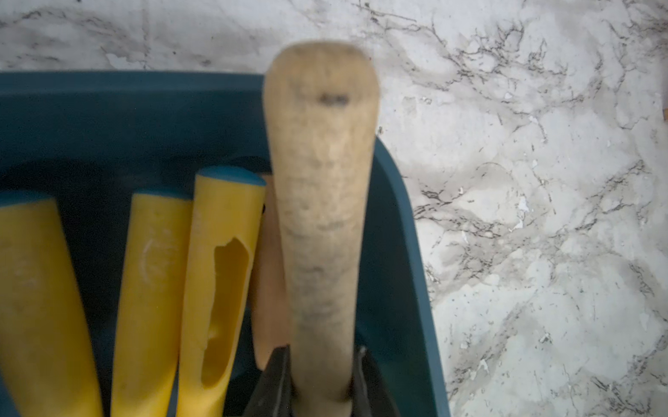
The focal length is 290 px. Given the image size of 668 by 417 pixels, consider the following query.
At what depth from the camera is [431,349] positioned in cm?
10.4

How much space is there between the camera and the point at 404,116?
0.622 ft

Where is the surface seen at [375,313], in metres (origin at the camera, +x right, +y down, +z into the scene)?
(0.018, 0.044, 0.132)

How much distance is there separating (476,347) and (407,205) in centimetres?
14.3

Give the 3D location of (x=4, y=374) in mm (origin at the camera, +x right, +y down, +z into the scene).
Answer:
(-106, 50, 87)

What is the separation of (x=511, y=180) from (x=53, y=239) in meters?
0.263

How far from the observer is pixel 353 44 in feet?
0.587

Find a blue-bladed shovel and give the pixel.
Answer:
[320, 203]

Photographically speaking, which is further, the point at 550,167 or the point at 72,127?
the point at 550,167

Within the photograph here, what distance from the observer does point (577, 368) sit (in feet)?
0.766

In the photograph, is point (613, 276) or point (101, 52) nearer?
point (101, 52)

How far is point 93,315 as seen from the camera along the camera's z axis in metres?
0.115

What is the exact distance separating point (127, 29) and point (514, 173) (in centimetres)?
25.9

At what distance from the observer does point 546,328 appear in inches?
8.84

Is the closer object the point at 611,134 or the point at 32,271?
the point at 32,271

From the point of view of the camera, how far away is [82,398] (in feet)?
0.316

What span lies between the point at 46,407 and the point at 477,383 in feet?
0.720

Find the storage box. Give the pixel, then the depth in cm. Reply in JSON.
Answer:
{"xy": [81, 107], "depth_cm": 7.4}

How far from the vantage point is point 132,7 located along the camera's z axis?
0.431ft
